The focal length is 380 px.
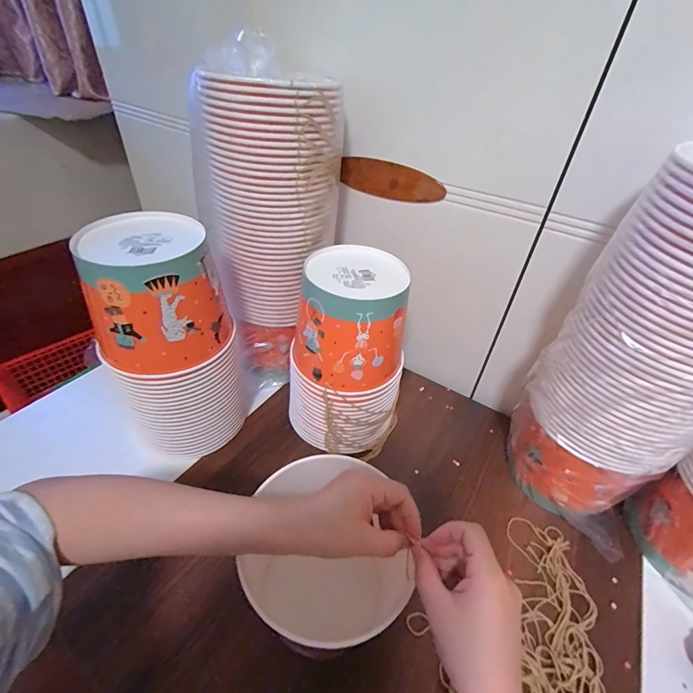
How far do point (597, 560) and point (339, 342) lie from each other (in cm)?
42.6

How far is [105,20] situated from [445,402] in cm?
272.5

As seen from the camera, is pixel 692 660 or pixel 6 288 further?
pixel 6 288

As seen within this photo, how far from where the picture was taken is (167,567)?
1.401 feet

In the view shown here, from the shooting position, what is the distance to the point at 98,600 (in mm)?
398

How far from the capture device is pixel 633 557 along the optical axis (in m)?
0.481

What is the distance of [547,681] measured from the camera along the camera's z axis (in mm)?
370

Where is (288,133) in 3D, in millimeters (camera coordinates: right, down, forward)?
(-65, -240, 424)

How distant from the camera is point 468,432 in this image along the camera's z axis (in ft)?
2.000

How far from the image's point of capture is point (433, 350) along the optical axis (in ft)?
2.228

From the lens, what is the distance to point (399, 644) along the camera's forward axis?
39.5 cm

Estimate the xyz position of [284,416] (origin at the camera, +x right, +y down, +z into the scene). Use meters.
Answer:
(-0.099, 0.111, 0.596)

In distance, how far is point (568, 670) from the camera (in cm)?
38.0

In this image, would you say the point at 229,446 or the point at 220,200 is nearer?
the point at 220,200

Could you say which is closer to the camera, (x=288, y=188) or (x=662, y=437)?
(x=662, y=437)

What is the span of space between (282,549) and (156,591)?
0.738 feet

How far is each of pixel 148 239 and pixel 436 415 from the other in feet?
1.610

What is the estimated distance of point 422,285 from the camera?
0.644 m

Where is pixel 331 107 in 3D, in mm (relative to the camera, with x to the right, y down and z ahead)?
(-18, -281, 442)

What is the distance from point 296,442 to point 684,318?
1.545 ft

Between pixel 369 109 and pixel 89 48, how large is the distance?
2.454ft

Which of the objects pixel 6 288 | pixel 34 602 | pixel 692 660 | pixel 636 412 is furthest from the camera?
pixel 6 288

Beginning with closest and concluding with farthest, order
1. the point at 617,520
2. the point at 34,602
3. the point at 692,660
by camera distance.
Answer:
the point at 34,602 → the point at 692,660 → the point at 617,520
